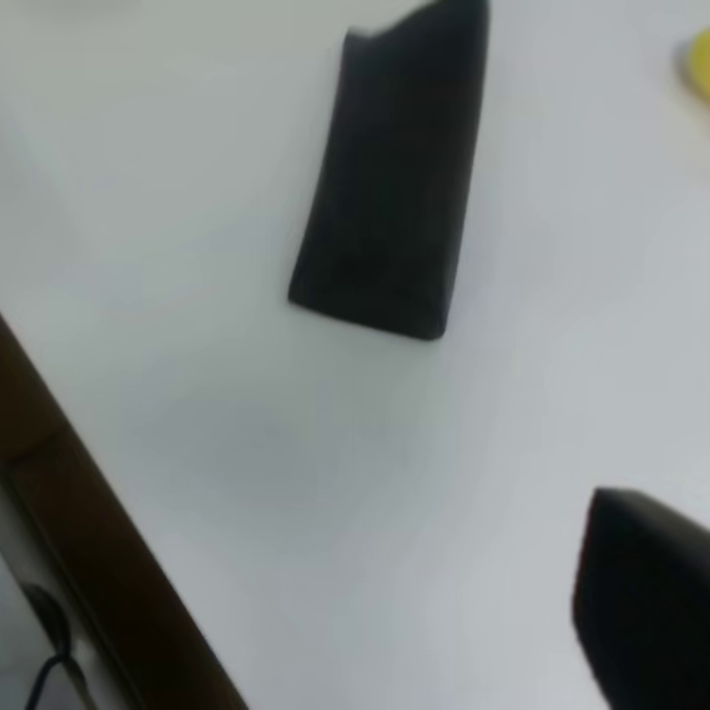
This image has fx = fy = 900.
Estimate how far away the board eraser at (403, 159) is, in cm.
41.0
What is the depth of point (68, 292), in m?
0.406
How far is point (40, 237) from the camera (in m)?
0.418
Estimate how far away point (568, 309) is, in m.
0.387
